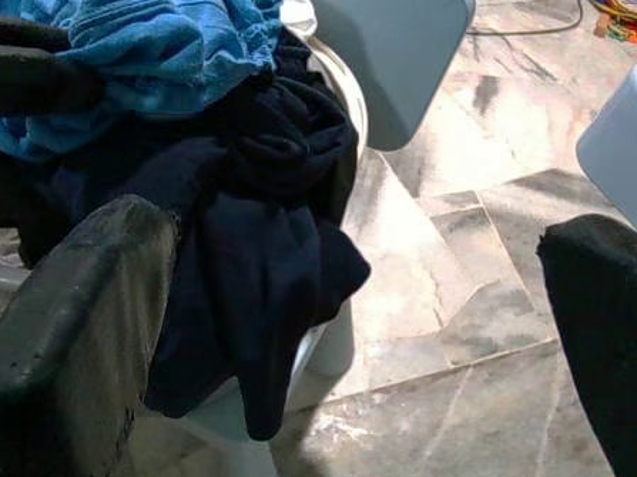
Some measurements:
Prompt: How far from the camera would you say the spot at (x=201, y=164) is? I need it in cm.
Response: 28.6 cm.

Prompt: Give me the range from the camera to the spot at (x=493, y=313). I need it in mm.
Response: 1048 mm.

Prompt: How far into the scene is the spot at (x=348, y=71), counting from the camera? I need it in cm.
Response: 49.7 cm.

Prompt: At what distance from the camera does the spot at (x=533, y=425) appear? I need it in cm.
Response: 92.7 cm.

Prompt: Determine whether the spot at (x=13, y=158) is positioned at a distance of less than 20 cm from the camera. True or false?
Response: False.

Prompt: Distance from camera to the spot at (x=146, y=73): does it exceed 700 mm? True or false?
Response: False.

